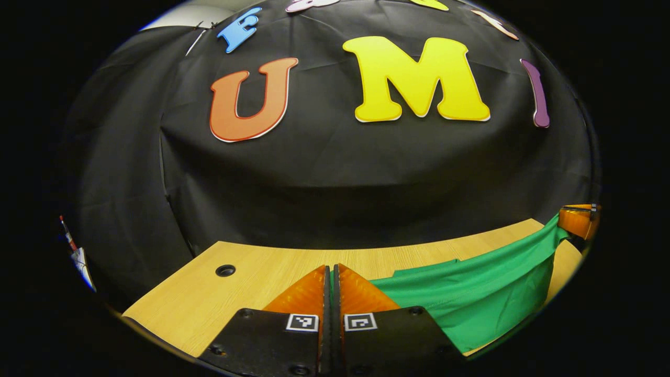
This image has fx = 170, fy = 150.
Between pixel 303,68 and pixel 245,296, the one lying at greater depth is pixel 303,68.
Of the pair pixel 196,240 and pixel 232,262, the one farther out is pixel 196,240.
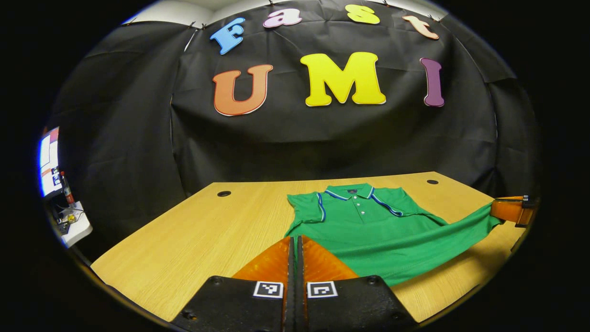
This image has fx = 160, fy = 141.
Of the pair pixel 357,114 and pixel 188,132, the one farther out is pixel 188,132.
